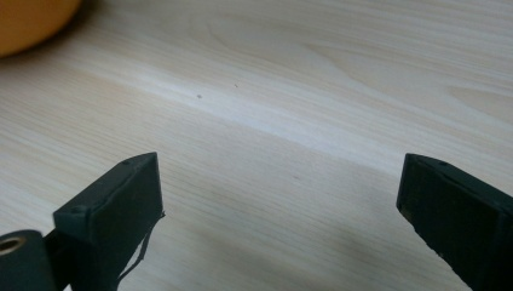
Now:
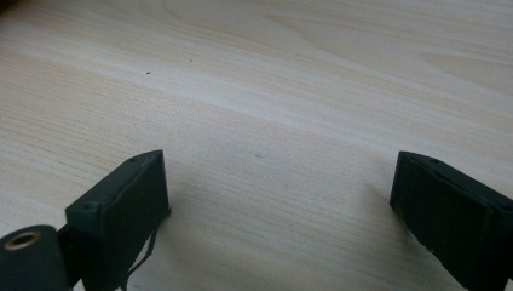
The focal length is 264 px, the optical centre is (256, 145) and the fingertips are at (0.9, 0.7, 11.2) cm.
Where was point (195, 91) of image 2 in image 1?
[241, 115]
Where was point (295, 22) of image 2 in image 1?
[331, 51]
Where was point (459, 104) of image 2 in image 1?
[478, 138]
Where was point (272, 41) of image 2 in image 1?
[309, 70]
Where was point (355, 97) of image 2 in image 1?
[383, 127]
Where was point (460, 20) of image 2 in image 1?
[485, 53]
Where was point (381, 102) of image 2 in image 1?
[407, 133]
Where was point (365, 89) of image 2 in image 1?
[393, 119]
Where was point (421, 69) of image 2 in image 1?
[445, 102]
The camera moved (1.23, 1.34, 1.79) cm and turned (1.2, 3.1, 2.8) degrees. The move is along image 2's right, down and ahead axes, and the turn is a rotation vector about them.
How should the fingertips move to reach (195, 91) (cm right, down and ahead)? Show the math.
Same point in image 1: (241, 115)
Lens distortion: small
Without the rotation = (241, 115) rotated by (-1.2, -3.1, -2.8) degrees = (225, 122)
Parallax in y = 122 - 91 = 31 px
Pixels from centre = 122 - 145 = -23 px
Depth = (focal length * move down - pixels from centre * move ahead) / parallax = (264 * 1.34 - (-23) * 1.79) / 31 = (353.76 - (-41.17)) / 31 = 394.93 / 31 = 12.7 cm
Right of the camera = (x - centre x) * depth / focal length = (195 - 256) * 12.7 / 264 = -2.9 cm
Down from the camera = (y - centre y) * depth / focal length = (91 - 145) * 12.7 / 264 = -2.6 cm
From the fingertips = (right, down, depth) - fingertips = (-2.9, -2.6, 12.7) - (0.9, 0.7, 11.2) = (-3.8, -3.3, 1.5) cm
Between the fingers? no
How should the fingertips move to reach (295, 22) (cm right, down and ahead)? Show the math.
Same point in image 1: (331, 51)
Lens distortion: small
Without the rotation = (331, 51) rotated by (-1.2, -3.1, -2.8) degrees = (311, 55)
Parallax in y = 55 - 22 = 33 px
Pixels from centre = 55 - 145 = -90 px
Depth = (focal length * move down - pixels from centre * move ahead) / parallax = (264 * 1.34 - (-90) * 1.79) / 33 = (353.76 - (-161.1)) / 33 = 514.86 / 33 = 15.6 cm
Right of the camera = (x - centre x) * depth / focal length = (295 - 256) * 15.6 / 264 = 2.3 cm
Down from the camera = (y - centre y) * depth / focal length = (22 - 145) * 15.6 / 264 = -7.3 cm
From the fingertips = (right, down, depth) - fingertips = (2.3, -7.3, 15.6) - (0.9, 0.7, 11.2) = (1.4, -8.0, 4.4) cm
Between the fingers? no
